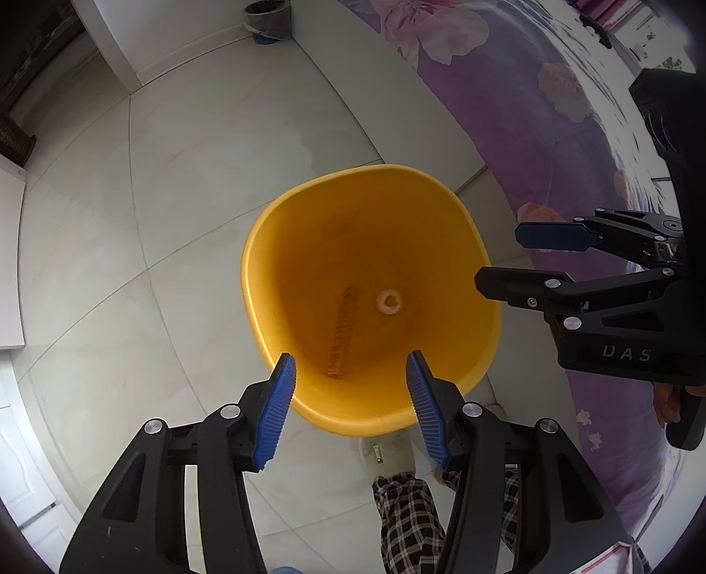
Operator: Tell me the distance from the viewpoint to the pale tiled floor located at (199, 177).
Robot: 570mm
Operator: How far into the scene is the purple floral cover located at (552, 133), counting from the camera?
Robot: 179mm
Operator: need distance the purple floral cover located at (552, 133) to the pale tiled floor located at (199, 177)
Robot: 720mm
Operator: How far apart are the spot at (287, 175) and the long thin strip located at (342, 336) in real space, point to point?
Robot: 419mm
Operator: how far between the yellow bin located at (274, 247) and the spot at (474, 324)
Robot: 212mm
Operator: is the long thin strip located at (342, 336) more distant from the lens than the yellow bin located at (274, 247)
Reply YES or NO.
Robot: YES
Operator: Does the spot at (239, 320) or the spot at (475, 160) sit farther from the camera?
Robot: the spot at (239, 320)
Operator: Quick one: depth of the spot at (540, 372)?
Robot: 409mm
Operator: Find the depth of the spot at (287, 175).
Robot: 599mm
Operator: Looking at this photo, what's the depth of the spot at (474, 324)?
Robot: 250mm
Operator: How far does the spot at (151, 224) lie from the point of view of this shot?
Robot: 542mm
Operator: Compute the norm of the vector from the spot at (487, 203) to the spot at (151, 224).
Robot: 754mm
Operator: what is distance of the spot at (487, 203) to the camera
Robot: 384mm
